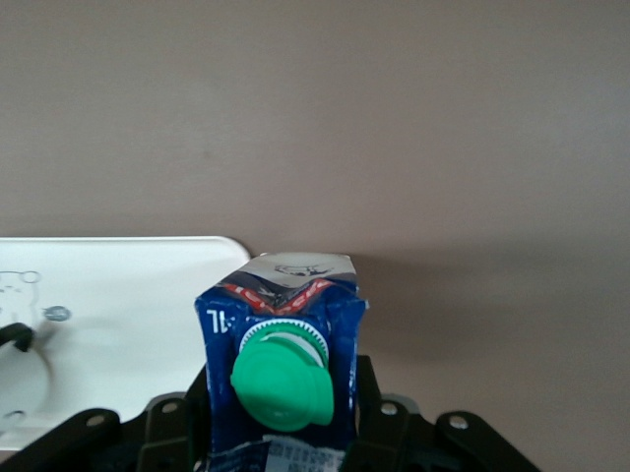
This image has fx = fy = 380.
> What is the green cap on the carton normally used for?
Closing the carton
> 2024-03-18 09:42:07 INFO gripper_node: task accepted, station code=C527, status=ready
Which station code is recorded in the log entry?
C527
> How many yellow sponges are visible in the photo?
There are no yellow sponges visible.
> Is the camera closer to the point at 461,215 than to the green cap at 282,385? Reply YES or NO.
NO
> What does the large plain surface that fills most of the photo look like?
A plain greyish-brown surface
